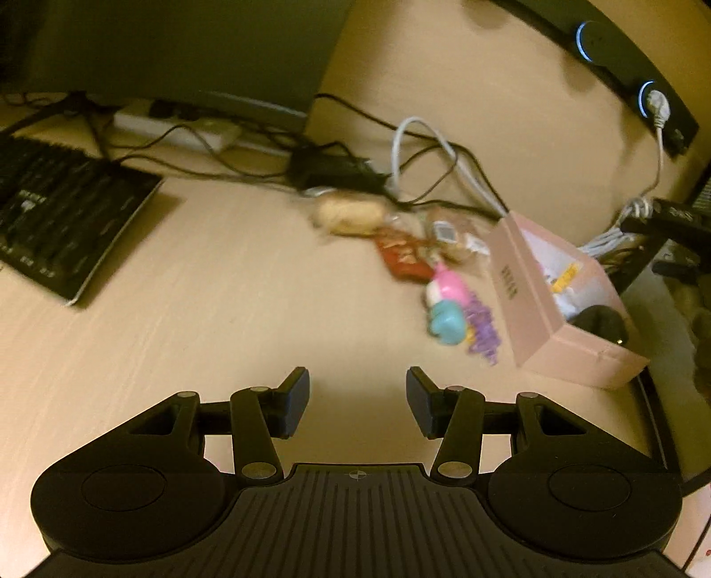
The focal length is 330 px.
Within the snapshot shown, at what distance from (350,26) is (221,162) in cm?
20.1

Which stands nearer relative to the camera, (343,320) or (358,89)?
(343,320)

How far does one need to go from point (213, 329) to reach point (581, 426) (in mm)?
190

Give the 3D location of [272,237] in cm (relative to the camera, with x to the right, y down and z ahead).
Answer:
(-6.6, -4.4, 26.8)

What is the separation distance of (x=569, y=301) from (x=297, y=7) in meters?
0.444

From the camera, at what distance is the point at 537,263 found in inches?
11.21

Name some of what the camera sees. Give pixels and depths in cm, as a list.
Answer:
- shallow pink cardboard box (533, 303): 27.5 cm
- pink-and-blue plastic toy (447, 307): 24.7 cm
- bare wooden desk (222, 311): 20.4 cm

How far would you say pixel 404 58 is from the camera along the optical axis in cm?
29.6

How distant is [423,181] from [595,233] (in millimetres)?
276

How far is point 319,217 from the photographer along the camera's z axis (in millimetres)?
280

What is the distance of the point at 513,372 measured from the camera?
26.0 centimetres

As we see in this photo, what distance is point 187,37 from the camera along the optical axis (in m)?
0.189

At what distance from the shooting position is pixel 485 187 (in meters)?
0.389

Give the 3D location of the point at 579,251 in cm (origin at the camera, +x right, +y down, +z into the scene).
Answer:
(29.7, -5.4, 38.1)

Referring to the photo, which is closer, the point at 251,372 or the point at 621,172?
the point at 251,372

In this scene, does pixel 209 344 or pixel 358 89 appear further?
pixel 358 89

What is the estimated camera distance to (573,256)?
38.5 cm

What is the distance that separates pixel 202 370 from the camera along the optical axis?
172 millimetres
